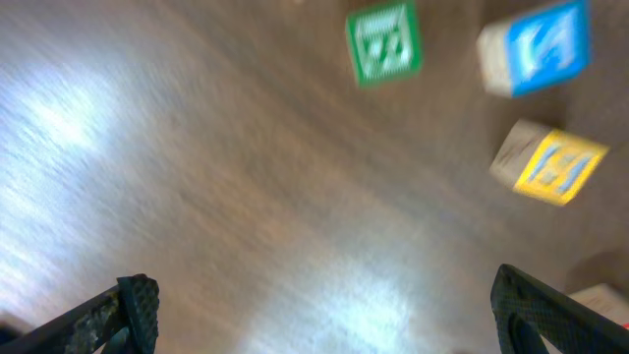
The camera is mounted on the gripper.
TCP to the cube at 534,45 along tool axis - 8.0 cm
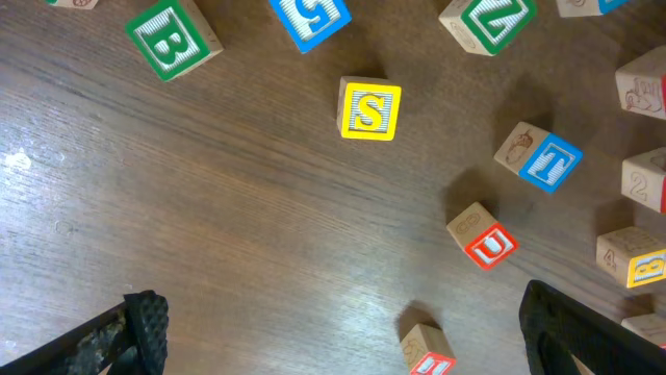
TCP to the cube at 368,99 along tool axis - 11.4 cm
